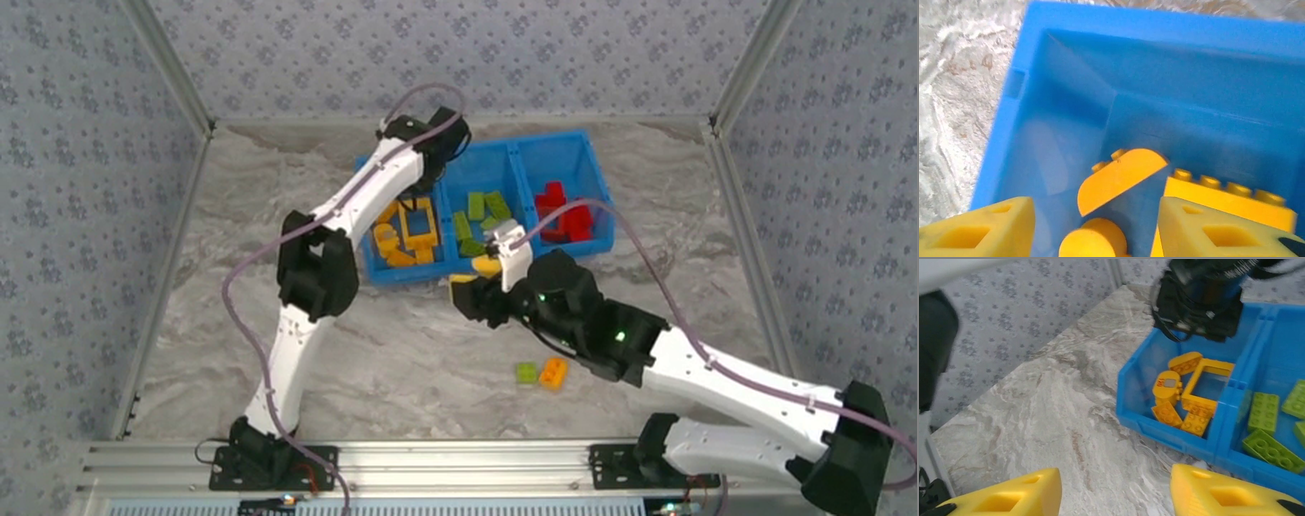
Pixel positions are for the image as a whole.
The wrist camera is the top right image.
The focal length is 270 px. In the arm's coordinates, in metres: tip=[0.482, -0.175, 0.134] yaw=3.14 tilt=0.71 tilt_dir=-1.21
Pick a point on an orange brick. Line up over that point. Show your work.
Orange brick: at (1227, 196)
Where the gripper would land: (1137, 189)
Gap right in the image ≈ 0.053 m
Gap up in the image ≈ -0.001 m
Image right, in the arm's axes = (cos(yaw), sin(yaw)) = (cos(3.14), sin(3.14)) = (-1.000, 0.002)
Image up, in the arm's axes = (-sin(yaw), cos(yaw)) = (-0.002, -1.000)
Move = gap right × image right + gap up × image up = 0.053 × (-1.000, 0.002) + (-0.001) × (-0.002, -1.000) = (-0.053, 0.001) m
New position = tip + move = (0.482, -0.175) + (-0.053, 0.001) = (0.429, -0.174) m
Distance to move = √((-0.053)² + 0.001²) = 0.053 m
Already lined up (within 0.02 m)? 0.053 ≥ 0.02, so no
